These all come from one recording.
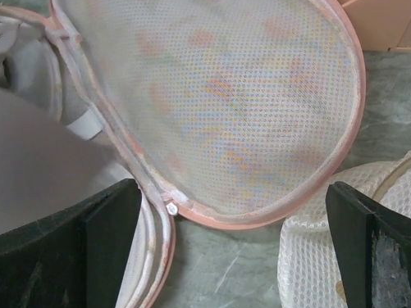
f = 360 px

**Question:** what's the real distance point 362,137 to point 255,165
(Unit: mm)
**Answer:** 91 mm

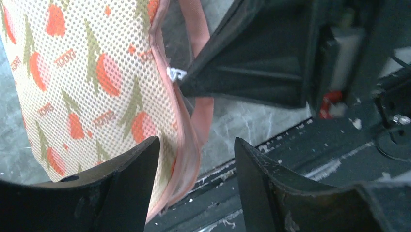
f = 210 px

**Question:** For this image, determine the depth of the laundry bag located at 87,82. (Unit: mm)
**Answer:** 157 mm

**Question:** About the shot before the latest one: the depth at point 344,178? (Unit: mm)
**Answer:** 239 mm

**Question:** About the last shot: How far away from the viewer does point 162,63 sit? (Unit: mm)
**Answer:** 140 mm

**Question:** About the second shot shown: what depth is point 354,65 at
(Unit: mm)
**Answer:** 86 mm

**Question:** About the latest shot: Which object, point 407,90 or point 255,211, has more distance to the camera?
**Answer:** point 407,90

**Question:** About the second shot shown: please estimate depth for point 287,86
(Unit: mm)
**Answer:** 121 mm

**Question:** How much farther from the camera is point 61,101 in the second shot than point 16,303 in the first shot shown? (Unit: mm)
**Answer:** 94 mm

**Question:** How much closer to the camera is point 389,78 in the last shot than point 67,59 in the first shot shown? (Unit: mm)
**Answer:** 76 mm

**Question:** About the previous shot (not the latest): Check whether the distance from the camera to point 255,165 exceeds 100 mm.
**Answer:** yes

